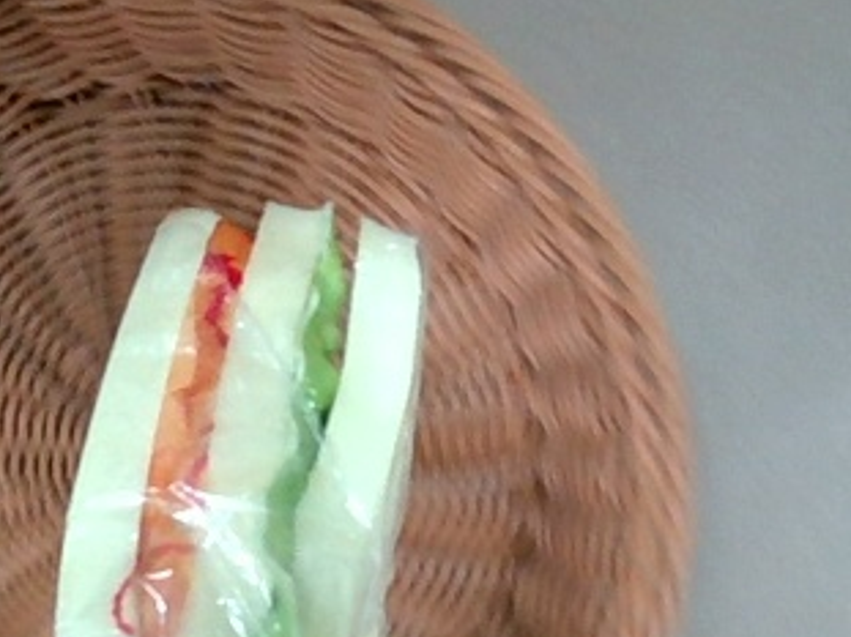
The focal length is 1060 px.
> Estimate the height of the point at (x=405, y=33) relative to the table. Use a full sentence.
Measured up from the table, the point at (x=405, y=33) is at 2.0 inches.
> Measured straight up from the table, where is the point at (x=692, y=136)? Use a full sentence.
Measured up from the table, the point at (x=692, y=136) is at 0.0 inches.
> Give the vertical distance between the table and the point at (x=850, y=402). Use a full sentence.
Relative to the table, the height of the point at (x=850, y=402) is 0.0 inches.
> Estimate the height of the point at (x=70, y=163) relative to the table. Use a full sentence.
The point at (x=70, y=163) is 0.7 inches above the table.
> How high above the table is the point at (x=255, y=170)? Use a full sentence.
Measured up from the table, the point at (x=255, y=170) is at 0.6 inches.
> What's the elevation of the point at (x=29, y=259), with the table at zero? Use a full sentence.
Relative to the table, the height of the point at (x=29, y=259) is 0.7 inches.
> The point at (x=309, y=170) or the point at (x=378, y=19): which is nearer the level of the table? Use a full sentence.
Of the point at (x=309, y=170) and the point at (x=378, y=19), the point at (x=309, y=170) is lower.
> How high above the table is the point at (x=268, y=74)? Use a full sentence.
The point at (x=268, y=74) is 1.2 inches above the table.
